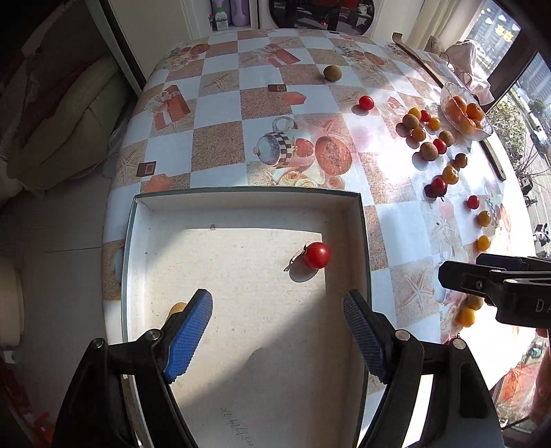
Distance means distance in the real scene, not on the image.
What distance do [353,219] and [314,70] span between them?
0.261 meters

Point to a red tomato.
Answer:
[316,255]

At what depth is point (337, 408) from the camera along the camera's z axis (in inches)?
6.01

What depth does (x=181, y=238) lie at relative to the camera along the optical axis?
0.192 metres

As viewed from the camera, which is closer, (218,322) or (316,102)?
(218,322)

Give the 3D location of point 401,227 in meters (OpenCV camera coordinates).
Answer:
(0.132, -0.008, 0.200)

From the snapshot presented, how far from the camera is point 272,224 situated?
0.646 feet

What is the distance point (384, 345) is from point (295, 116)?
25.2 cm

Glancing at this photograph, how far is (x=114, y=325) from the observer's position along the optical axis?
0.546ft

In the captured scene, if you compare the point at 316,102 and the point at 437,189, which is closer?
the point at 437,189

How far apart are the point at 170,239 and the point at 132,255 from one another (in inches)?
1.70

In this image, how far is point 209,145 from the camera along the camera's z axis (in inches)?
8.75

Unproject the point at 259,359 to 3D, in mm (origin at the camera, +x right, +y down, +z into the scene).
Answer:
(-15, 110, 165)

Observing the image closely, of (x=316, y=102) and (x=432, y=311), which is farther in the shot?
(x=316, y=102)

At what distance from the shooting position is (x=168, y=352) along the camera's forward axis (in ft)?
0.207

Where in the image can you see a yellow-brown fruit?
(177, 307)

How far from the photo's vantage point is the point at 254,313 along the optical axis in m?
0.176

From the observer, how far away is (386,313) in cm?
18.0

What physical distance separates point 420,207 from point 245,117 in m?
0.237
